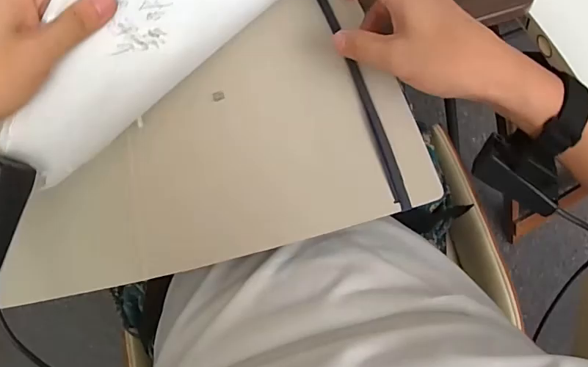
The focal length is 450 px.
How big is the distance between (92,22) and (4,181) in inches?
4.17

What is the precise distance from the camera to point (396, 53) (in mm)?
282

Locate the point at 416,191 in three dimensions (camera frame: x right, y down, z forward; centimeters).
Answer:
(9.2, 0.6, 32.9)

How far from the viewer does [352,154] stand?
36.4cm

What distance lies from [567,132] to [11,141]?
0.36 m

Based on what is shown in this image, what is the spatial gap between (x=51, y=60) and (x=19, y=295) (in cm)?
24.2

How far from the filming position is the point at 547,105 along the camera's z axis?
25.2 centimetres

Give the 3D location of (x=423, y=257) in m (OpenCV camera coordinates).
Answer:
(0.105, 0.058, 0.350)

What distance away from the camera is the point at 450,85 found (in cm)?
27.0

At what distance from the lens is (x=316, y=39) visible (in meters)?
0.40

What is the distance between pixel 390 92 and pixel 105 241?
0.27m

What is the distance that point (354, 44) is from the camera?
30.7cm

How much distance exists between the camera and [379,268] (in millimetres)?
326

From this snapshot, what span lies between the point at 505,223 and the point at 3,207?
102.2cm

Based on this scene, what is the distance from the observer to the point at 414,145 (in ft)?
1.12

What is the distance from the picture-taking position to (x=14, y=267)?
0.35 meters

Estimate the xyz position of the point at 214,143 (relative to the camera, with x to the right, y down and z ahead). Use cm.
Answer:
(-6.5, -3.3, 37.0)
